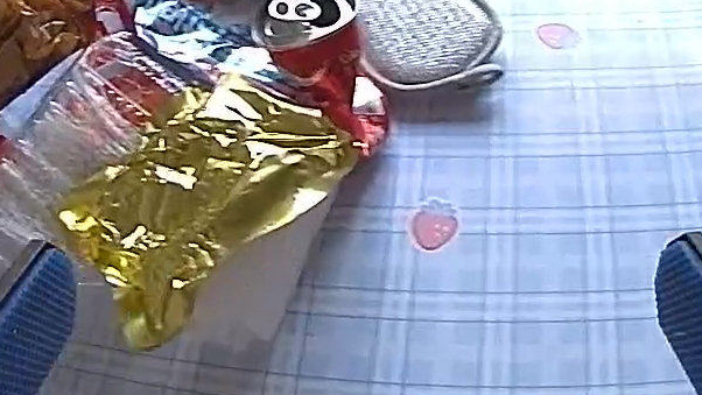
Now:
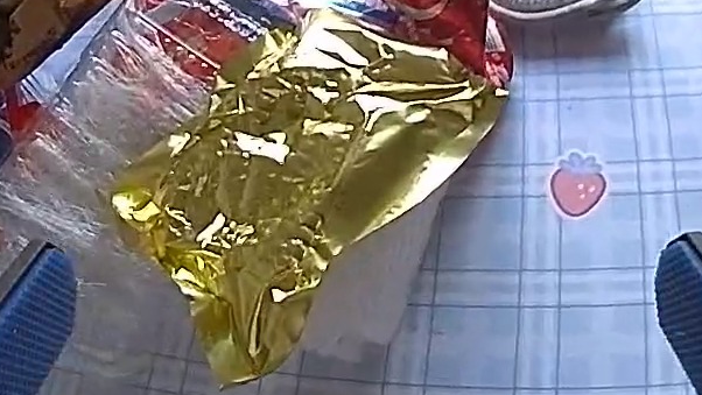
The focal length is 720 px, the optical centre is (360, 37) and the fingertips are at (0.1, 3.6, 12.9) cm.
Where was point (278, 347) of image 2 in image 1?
[175, 322]
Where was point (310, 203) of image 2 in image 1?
[206, 218]
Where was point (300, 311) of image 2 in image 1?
[191, 294]
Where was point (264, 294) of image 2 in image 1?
[167, 283]
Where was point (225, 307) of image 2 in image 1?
[139, 294]
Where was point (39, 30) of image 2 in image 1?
[8, 77]
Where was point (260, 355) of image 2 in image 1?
[163, 330]
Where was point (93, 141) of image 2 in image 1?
[48, 168]
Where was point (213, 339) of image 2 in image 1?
[130, 318]
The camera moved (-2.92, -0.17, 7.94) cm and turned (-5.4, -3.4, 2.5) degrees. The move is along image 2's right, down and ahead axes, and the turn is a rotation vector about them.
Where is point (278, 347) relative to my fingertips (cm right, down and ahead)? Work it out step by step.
Match in image 1: (175, 322)
Lens distortion: too large to triangulate
Depth ≈ 20.7 cm
Right of the camera ≈ -2.5 cm
Down from the camera ≈ 9.6 cm
From the fingertips = (right, down, depth) - fingertips = (-2.5, 9.6, 20.7) - (0.1, 3.6, 12.9) = (-2.6, 6.0, 7.8) cm
Between the fingers? no
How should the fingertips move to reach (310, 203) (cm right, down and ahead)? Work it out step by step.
Match in image 1: (206, 218)
Lens distortion: too large to triangulate
Depth ≈ 22.8 cm
Right of the camera = (x - centre x) · depth / focal length = (310 - 360) · 22.8 / 720 = -1.6 cm
Down from the camera = (y - centre y) · depth / focal length = (203 - 37) · 22.8 / 720 = 5.3 cm
From the fingertips = (right, down, depth) - fingertips = (-1.6, 5.3, 22.8) - (0.1, 3.6, 12.9) = (-1.7, 1.7, 9.9) cm
Between the fingers? no
